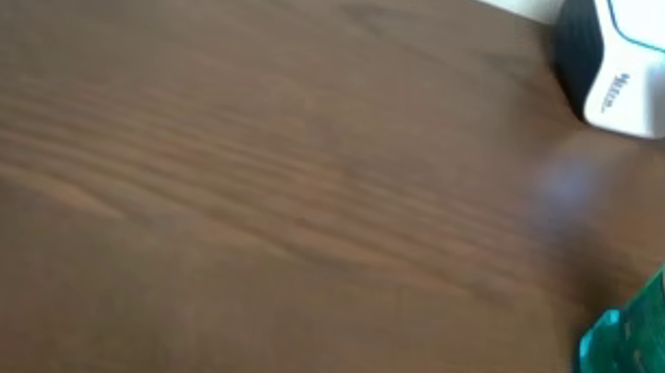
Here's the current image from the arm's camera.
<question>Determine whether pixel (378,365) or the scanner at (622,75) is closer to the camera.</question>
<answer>Pixel (378,365), I think.</answer>
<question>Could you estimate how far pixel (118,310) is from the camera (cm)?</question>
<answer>28.2 centimeters, roughly.</answer>
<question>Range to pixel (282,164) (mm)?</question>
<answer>Approximately 370 millimeters.</answer>
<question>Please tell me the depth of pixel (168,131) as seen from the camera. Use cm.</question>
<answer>Estimated at 36.4 centimeters.</answer>
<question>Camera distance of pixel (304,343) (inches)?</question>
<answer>About 11.6 inches.</answer>
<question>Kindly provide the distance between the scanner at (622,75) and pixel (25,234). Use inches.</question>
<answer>About 14.9 inches apart.</answer>
